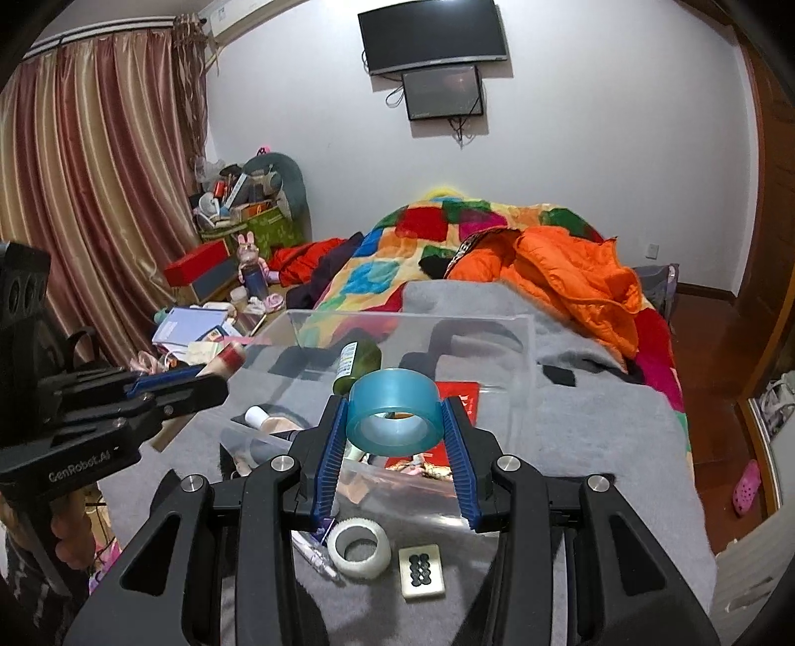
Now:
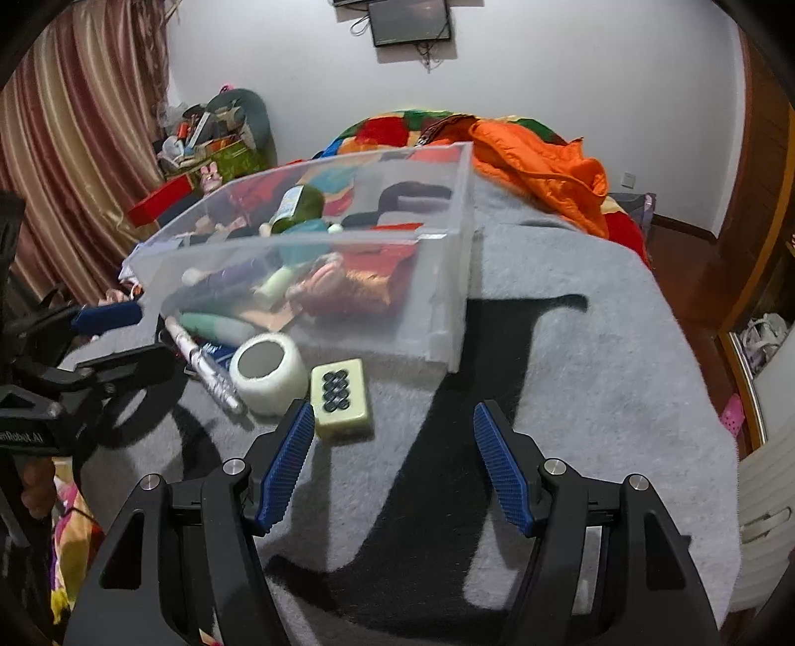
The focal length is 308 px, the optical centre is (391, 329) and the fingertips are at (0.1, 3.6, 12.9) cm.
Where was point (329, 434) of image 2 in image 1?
[413, 598]
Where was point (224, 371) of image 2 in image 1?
[322, 547]
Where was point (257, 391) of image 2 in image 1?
[355, 571]
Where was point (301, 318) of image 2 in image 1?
[376, 491]
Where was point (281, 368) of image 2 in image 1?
[376, 555]
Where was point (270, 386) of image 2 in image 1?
[368, 570]
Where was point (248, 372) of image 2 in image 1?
[346, 555]
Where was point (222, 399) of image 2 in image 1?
[321, 568]
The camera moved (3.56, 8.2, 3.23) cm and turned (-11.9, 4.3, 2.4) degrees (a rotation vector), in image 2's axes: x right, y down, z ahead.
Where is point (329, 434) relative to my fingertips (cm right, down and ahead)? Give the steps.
Match in image 1: (413, 598)
Lens distortion: too large to triangulate
Depth by eye ≈ 12.8 cm
Right of the camera ≈ -2.7 cm
Down from the camera ≈ 4.6 cm
Offset = (right, down, depth) − fingertips = (-2.7, 4.6, 12.8) − (0.1, 3.6, 12.9) = (-2.8, 1.0, -0.1) cm
Between the fingers? maybe
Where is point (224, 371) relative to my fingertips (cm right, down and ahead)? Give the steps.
Match in image 1: (322, 547)
Lens distortion: too large to triangulate
Depth by eye ≈ 16.0 cm
Right of the camera ≈ -9.7 cm
Down from the camera ≈ 2.5 cm
Offset = (right, down, depth) − fingertips = (-9.7, 2.5, 16.0) − (0.1, 3.6, 12.9) = (-9.8, -1.1, 3.1) cm
Between the fingers? no
